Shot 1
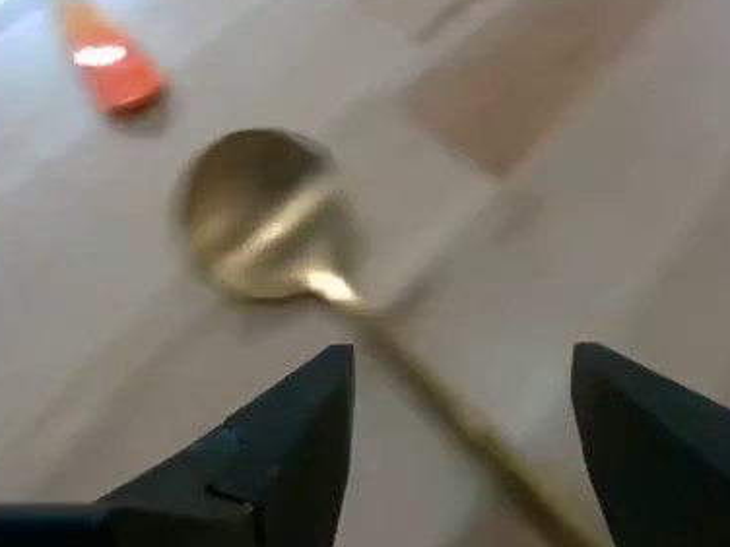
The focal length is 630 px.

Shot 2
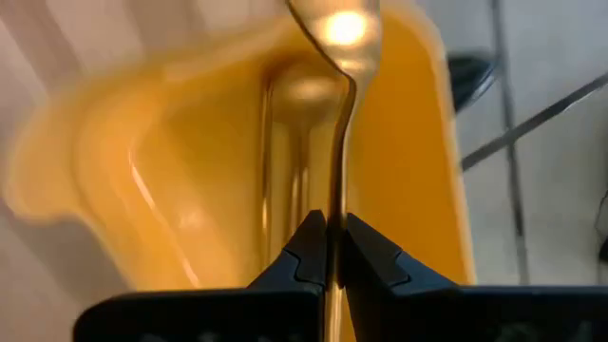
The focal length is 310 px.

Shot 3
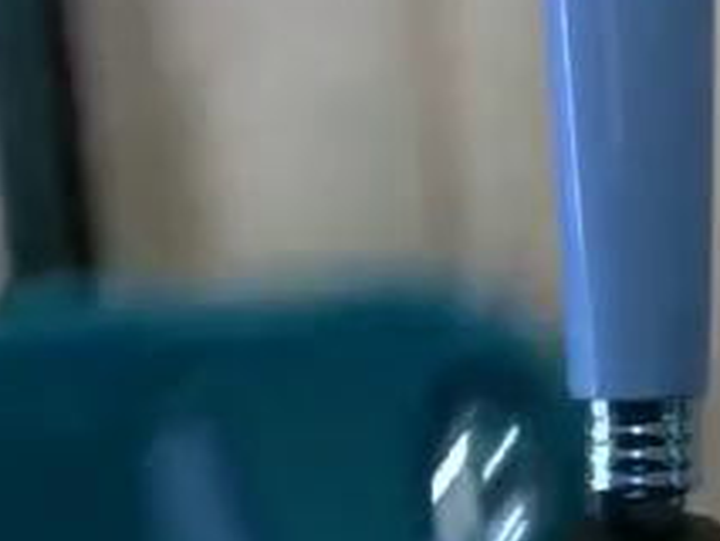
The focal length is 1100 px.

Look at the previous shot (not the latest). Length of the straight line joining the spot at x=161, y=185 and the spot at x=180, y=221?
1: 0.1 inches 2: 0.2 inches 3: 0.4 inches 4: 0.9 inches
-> 4
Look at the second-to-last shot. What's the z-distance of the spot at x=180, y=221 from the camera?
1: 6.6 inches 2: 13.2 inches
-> 1
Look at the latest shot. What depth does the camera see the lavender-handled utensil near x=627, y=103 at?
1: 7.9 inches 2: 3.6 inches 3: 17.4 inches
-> 2
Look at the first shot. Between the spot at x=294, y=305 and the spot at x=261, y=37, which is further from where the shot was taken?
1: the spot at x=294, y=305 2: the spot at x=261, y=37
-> 2
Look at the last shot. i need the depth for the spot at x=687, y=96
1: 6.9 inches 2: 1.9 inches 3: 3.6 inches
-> 3
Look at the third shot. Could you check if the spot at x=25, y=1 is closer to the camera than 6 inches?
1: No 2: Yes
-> 1
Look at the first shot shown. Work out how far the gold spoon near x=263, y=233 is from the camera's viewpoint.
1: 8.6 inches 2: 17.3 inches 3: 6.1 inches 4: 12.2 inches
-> 3
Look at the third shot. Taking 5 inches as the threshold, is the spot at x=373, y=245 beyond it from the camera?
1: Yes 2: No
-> 1
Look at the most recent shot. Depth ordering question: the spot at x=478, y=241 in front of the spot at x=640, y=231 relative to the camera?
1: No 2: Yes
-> 1
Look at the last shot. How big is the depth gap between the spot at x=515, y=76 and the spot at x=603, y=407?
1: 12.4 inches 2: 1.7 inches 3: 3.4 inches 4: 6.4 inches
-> 4
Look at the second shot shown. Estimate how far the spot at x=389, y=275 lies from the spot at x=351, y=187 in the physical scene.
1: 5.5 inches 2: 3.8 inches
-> 1
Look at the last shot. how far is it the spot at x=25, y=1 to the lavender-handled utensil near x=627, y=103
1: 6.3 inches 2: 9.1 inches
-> 2
